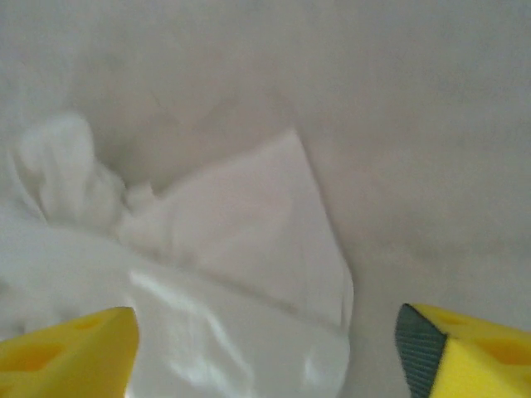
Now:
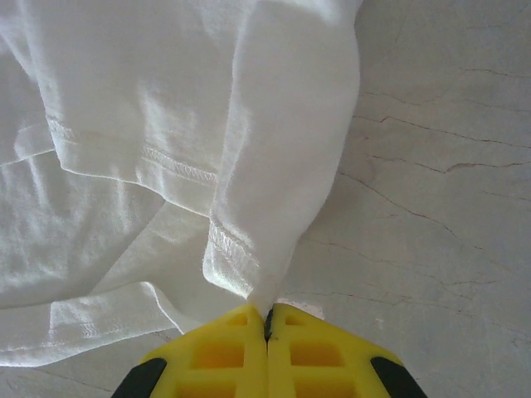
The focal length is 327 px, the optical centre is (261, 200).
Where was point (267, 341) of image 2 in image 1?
on the gripper
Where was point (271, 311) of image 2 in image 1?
on the gripper
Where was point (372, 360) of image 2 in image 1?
on the gripper
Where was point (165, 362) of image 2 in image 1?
on the gripper
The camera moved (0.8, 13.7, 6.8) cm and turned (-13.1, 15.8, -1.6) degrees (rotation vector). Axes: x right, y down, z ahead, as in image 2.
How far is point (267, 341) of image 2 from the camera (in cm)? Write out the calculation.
Same point in image 1: it moves with the camera, so can't triangulate
Depth by eye ≈ 7.0 cm
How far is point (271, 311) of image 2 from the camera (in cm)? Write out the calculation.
Same point in image 1: it moves with the camera, so can't triangulate
Depth by eye ≈ 8.5 cm
